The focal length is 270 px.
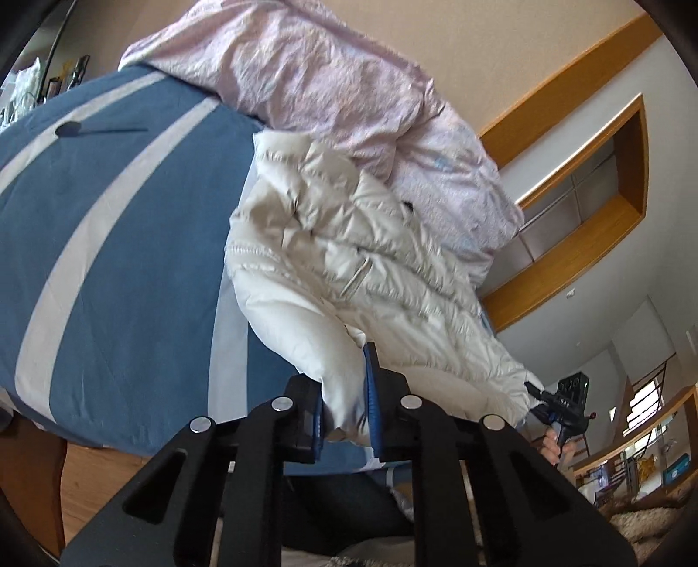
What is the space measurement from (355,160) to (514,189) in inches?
26.89

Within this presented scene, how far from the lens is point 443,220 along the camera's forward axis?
2.200 ft

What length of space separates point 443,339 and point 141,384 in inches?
12.33

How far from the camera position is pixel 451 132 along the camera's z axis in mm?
558

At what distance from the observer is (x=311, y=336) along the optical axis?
11.0 centimetres

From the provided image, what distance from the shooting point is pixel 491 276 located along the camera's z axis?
5.412 ft

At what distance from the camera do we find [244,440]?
59mm

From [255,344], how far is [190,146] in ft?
0.810

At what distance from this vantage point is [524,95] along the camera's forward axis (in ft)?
1.781

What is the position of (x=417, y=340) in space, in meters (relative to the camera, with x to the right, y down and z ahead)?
(0.074, 0.060, 0.277)

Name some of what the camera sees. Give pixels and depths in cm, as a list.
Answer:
- jacket (349, 279): 25.8 cm

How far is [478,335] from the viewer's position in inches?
17.85

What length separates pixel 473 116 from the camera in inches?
24.27

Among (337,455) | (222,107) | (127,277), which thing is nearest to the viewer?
(127,277)

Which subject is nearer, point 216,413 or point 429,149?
point 216,413

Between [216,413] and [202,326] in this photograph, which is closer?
[216,413]

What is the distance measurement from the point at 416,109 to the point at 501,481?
0.639 metres

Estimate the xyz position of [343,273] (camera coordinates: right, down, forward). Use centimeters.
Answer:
(-0.5, -1.0, 25.8)
